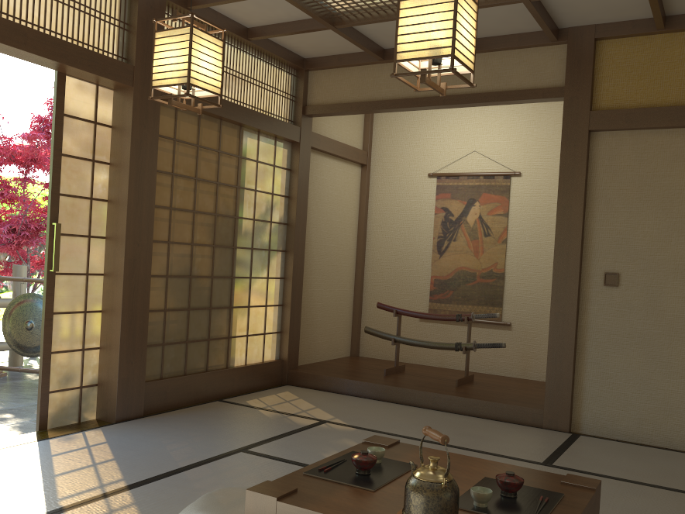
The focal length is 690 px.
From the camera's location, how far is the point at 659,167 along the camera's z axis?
194 inches

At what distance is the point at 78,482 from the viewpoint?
10.8ft

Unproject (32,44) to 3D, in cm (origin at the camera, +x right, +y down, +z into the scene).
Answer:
(-175, -120, 385)

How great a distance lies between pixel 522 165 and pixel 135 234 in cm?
388

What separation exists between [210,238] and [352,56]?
2.08 metres

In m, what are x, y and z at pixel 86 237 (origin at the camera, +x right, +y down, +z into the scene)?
(-1.69, -0.13, 4.48)

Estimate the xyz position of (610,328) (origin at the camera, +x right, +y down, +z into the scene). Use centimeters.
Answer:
(195, 52, 504)

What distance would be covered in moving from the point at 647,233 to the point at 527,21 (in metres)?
1.77

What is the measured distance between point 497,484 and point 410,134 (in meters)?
5.32

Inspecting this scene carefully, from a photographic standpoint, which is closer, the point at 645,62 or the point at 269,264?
the point at 645,62

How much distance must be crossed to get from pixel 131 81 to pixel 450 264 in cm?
377

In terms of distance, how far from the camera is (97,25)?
14.3ft

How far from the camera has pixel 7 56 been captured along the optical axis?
10065 millimetres

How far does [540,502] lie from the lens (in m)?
2.40

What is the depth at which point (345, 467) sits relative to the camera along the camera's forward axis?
2683mm

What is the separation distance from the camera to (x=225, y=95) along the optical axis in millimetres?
5481

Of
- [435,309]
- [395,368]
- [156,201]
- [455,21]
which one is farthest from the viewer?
[435,309]

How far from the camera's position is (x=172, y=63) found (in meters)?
2.94

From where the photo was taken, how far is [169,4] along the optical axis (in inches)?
191

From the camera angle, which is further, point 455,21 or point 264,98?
point 264,98

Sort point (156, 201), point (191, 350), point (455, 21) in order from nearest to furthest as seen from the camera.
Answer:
point (455, 21) → point (156, 201) → point (191, 350)

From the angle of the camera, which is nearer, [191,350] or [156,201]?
[156,201]

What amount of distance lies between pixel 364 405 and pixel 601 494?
7.32 feet
